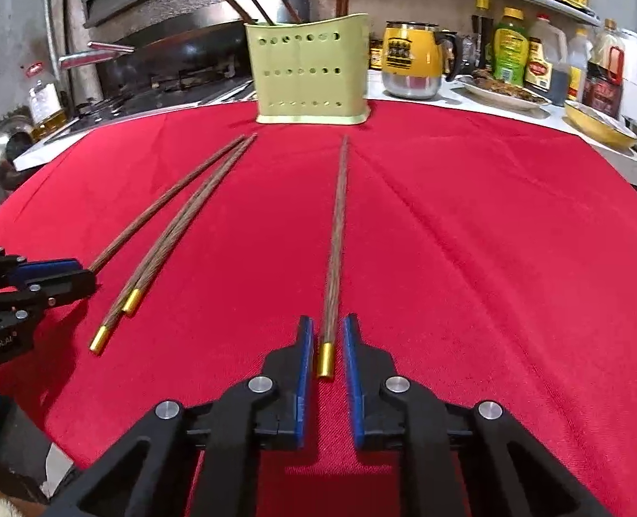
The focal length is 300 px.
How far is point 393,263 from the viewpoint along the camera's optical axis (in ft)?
0.54

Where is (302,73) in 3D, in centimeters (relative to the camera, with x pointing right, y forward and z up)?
(-2.0, 30.1, 21.2)

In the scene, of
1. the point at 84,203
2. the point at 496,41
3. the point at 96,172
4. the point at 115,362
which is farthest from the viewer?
the point at 496,41

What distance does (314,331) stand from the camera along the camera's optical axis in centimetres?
13.6

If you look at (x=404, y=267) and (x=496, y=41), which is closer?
(x=404, y=267)

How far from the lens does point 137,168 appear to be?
0.29 meters

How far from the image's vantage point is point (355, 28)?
25.4 centimetres

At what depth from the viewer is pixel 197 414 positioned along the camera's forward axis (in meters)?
0.07

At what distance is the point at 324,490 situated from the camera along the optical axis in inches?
3.31

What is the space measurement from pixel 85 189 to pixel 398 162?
0.35m

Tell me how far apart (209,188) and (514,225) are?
9.23 inches

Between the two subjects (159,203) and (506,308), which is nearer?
(506,308)

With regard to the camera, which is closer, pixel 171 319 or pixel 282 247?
pixel 171 319

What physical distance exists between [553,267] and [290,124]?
31.4 centimetres

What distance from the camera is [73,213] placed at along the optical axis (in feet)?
0.79

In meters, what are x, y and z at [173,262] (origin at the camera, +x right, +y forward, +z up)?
(-0.091, 0.175, -0.003)

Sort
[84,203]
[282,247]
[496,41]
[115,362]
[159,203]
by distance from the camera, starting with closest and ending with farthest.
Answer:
[115,362]
[282,247]
[159,203]
[84,203]
[496,41]

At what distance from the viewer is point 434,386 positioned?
11.1 centimetres

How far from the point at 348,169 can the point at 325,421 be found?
197 millimetres

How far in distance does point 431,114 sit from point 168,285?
1.223 ft

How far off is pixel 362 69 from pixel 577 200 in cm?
27.0

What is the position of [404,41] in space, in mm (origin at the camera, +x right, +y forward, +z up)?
(129, 363, 332)

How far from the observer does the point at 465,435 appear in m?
0.06
